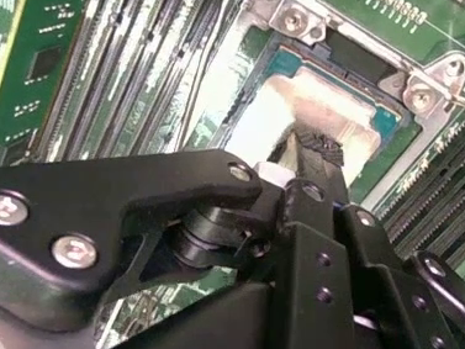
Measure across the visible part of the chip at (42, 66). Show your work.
Physical size ≈ 1.0 cm
Opposite edges: (37, 78), (52, 47)
Apparent size = √((52 - 37)² + (78 - 47)²) = 34 px
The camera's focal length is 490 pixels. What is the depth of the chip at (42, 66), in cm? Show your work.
Distance from the camera = focal length · physical size / apparent size = 490 · 1.0 / 34 = 14.4 cm
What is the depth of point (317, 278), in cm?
8.5
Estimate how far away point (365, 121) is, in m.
0.155
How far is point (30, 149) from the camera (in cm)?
16.6
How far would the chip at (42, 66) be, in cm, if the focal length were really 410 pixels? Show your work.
Distance from the camera = focal length · physical size / apparent size = 410 · 1.0 / 34 = 12.1 cm
